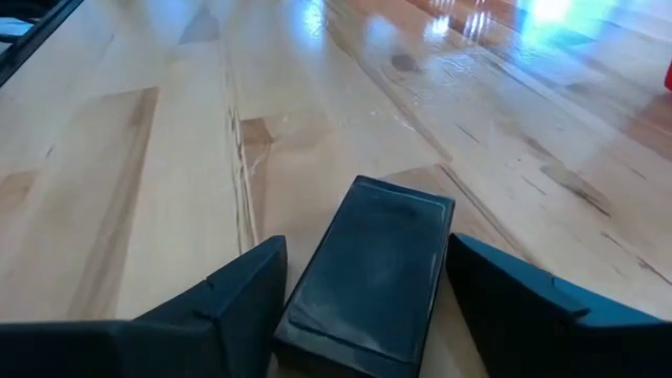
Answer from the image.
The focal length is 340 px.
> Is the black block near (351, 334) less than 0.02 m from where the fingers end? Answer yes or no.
No.
